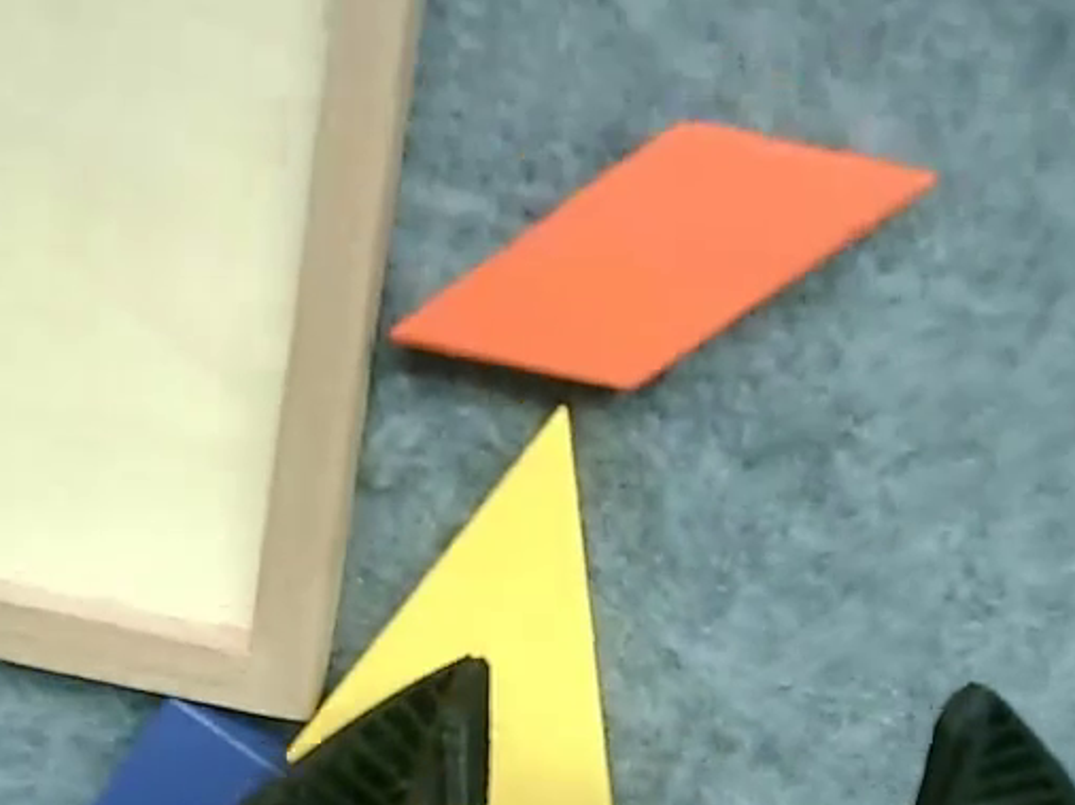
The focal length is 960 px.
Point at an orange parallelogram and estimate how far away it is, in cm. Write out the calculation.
Position in the image: (663, 251)
Opposite edges: (603, 170), (715, 333)
Span in pixels = √((715 − 603)² + (333 − 170)²) = 198 px
Actual span ≈ 2.6 cm
Depth = focal length × actual span / span in pixels = 960 × 2.6 / 198 = 12.6 cm
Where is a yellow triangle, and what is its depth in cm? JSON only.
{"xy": [525, 676], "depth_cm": 14.4}
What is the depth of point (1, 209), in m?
0.135
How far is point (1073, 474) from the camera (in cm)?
14.1
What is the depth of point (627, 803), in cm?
15.4
